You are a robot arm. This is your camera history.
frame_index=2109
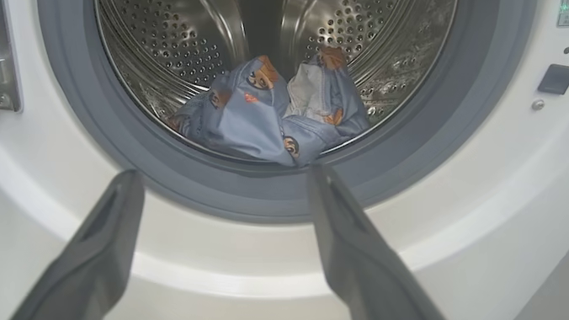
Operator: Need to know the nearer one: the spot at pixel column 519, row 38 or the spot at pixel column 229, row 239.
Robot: spot at pixel column 519, row 38
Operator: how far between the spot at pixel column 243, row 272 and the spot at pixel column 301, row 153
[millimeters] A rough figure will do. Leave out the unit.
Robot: 122
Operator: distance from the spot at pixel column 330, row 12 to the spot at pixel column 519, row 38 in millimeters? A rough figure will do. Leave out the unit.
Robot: 319
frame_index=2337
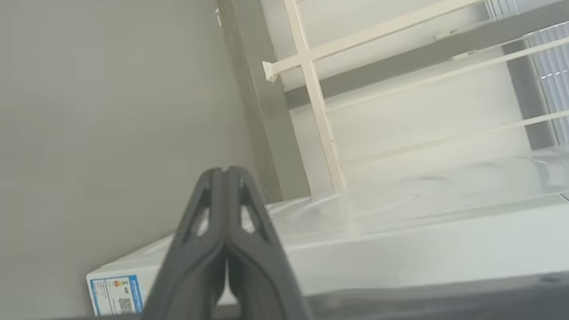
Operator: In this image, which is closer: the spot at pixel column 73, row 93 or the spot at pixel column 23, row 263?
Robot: spot at pixel column 23, row 263
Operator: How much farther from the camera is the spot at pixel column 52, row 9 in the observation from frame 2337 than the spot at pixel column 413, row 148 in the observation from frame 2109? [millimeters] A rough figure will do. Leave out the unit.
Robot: 331
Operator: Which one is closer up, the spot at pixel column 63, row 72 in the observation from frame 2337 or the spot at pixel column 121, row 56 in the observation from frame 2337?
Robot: spot at pixel column 63, row 72 in the observation from frame 2337
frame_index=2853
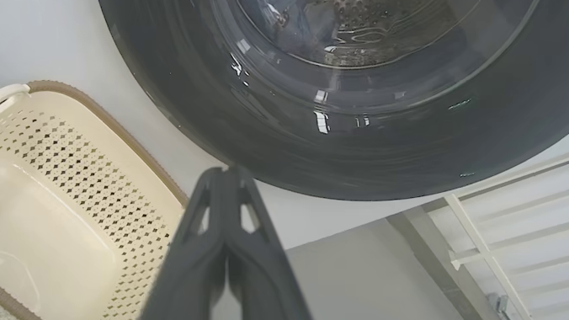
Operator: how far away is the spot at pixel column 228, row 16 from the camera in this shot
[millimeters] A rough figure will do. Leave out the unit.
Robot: 395
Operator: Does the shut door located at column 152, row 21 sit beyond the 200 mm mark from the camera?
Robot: Yes
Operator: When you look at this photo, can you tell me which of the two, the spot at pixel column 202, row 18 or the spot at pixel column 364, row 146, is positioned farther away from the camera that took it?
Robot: spot at pixel column 364, row 146
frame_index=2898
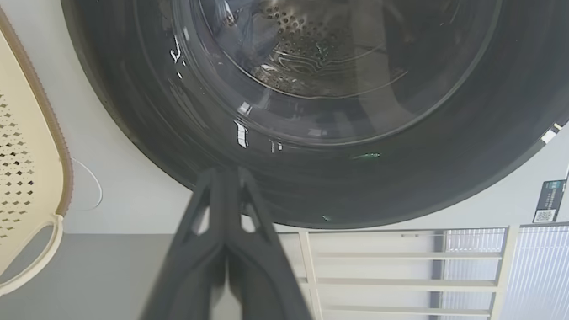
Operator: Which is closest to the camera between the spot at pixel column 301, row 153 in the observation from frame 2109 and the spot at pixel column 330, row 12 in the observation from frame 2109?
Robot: spot at pixel column 301, row 153 in the observation from frame 2109
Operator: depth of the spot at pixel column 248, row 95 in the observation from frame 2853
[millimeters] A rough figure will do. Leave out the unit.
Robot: 412
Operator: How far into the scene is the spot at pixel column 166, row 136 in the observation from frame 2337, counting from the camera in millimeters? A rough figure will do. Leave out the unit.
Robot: 876
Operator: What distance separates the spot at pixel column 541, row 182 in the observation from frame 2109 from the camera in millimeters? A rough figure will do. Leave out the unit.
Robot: 344
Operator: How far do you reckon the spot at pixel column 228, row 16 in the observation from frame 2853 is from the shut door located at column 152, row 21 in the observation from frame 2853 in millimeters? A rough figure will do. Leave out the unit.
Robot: 79
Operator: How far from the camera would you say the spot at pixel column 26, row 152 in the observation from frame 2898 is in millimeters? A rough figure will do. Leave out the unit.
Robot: 455
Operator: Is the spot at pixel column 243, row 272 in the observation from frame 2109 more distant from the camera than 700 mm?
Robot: No
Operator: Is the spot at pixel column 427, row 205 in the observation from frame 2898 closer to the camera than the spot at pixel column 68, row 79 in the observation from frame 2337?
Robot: Yes
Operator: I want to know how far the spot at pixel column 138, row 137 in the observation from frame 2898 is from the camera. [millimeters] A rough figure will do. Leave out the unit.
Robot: 410
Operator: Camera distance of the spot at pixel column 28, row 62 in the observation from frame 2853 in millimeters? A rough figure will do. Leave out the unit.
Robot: 436
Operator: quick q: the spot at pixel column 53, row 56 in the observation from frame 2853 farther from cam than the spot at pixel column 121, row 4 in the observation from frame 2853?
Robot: Yes
